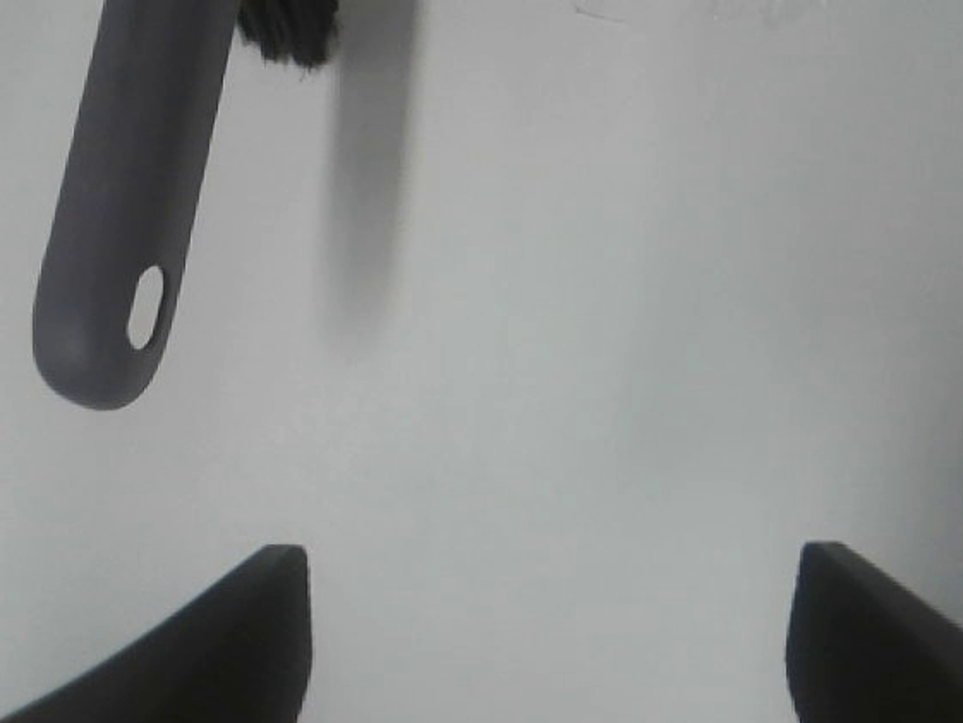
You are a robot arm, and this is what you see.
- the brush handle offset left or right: left 10.2 centimeters
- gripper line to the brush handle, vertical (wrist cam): up 4.1 centimeters
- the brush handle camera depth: 21.7 centimeters
